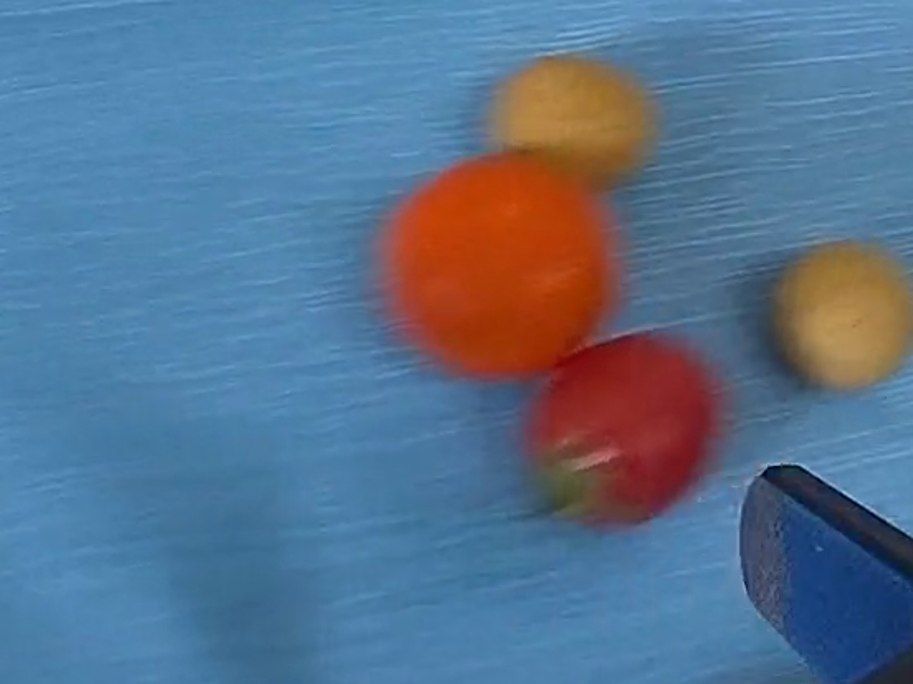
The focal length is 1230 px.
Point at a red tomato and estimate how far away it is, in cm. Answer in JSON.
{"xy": [627, 420], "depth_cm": 18.2}
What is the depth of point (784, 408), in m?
0.20
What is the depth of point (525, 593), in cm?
18.7
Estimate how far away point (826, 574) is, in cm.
11.3
